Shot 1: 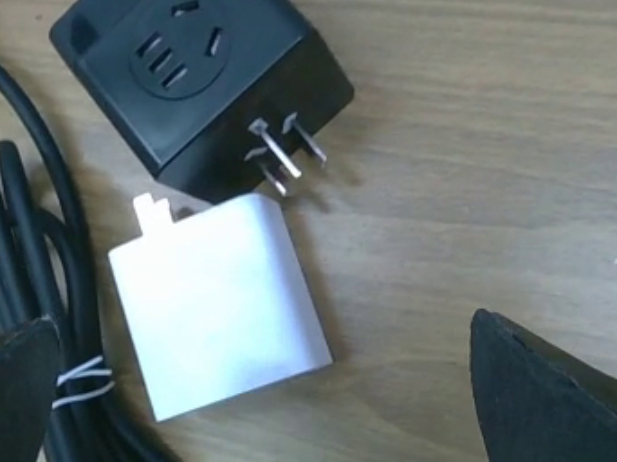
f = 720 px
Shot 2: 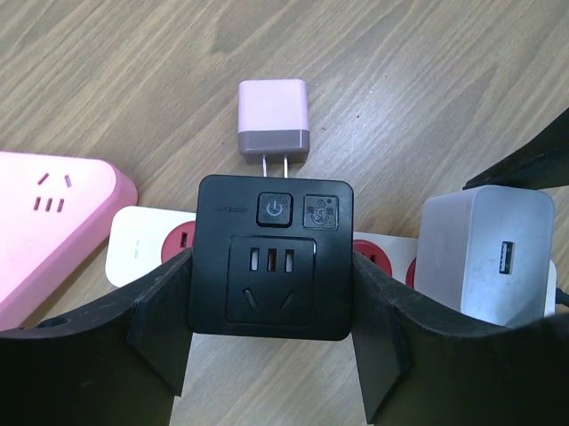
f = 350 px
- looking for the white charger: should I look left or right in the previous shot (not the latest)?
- left
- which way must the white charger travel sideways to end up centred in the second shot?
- left
